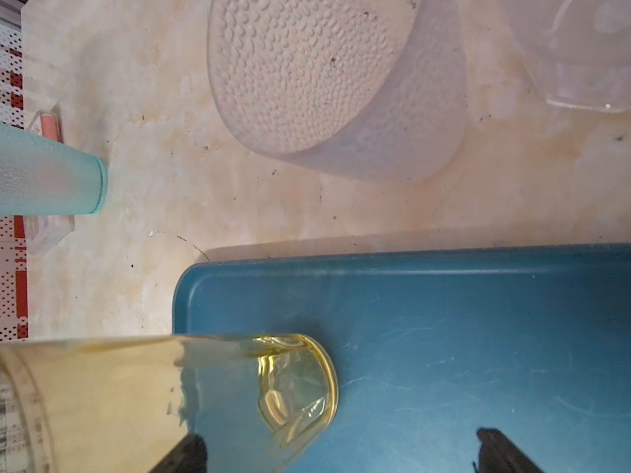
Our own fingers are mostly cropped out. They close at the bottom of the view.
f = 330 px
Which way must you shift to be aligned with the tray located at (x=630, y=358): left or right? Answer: Right
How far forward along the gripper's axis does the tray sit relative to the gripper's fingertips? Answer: 40 millimeters
